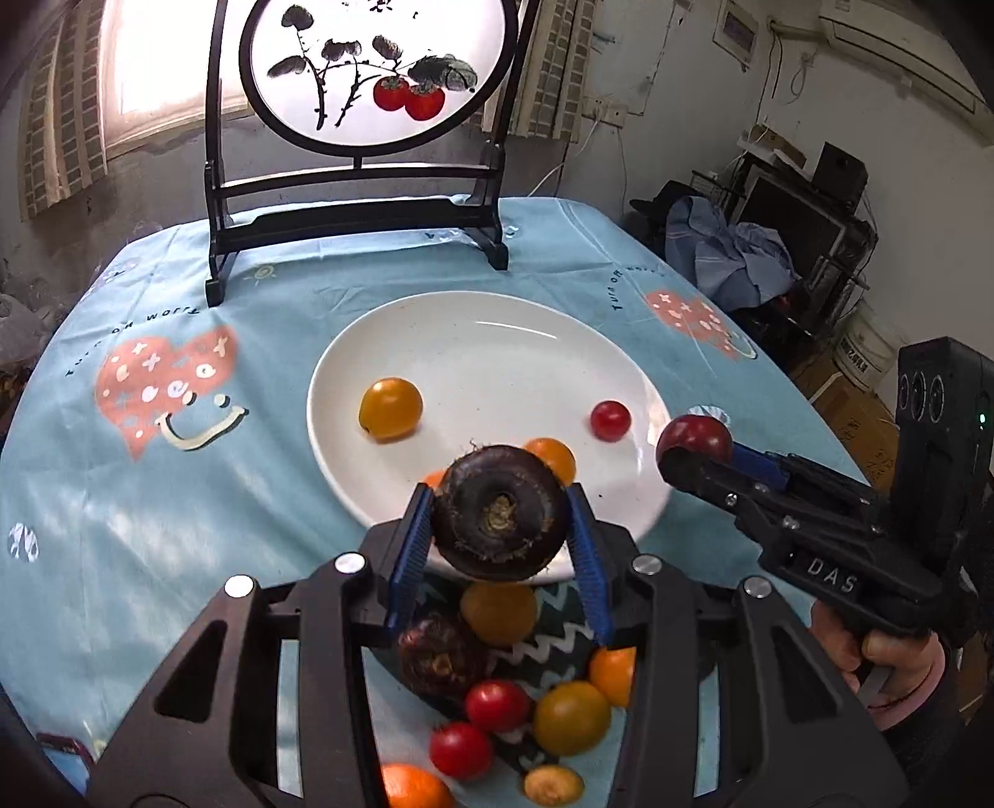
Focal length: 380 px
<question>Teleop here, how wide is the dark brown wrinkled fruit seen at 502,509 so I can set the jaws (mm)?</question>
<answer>39 millimetres.</answer>
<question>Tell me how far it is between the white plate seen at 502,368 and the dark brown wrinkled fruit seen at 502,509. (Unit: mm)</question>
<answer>218 millimetres.</answer>
